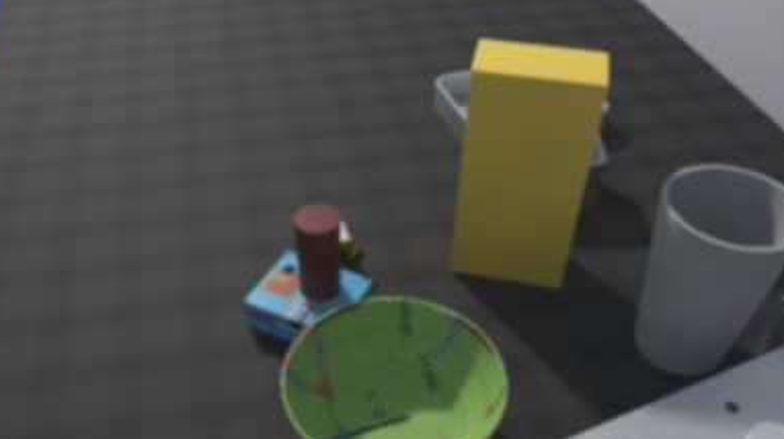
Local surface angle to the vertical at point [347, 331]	24°
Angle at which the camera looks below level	39°
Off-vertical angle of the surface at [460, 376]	36°
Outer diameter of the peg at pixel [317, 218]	2.6 centimetres
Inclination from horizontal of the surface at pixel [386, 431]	0°
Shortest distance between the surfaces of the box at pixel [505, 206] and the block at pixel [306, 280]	5.9 centimetres
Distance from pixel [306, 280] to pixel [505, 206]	12.9 centimetres
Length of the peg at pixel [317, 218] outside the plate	5.4 centimetres
